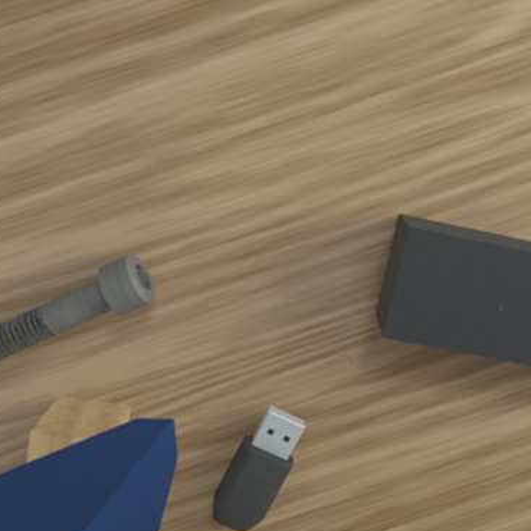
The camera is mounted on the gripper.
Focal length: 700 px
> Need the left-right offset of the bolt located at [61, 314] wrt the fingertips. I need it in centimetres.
8.6 centimetres to the left
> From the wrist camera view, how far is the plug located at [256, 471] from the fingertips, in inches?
around 4.3 inches
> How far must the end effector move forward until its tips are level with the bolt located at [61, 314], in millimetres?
around 78 millimetres
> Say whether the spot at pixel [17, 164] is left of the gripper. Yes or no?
yes
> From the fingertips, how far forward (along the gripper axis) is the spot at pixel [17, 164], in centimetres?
around 9.6 centimetres
